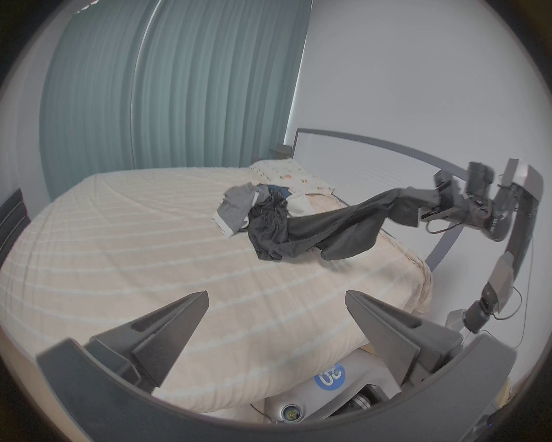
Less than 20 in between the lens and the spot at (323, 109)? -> no
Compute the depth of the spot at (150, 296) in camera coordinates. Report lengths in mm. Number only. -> 252
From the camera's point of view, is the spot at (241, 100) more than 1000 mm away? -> yes
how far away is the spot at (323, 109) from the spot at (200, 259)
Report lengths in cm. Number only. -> 134.7
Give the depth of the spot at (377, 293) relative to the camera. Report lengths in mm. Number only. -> 364
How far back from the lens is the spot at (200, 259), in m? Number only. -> 0.383
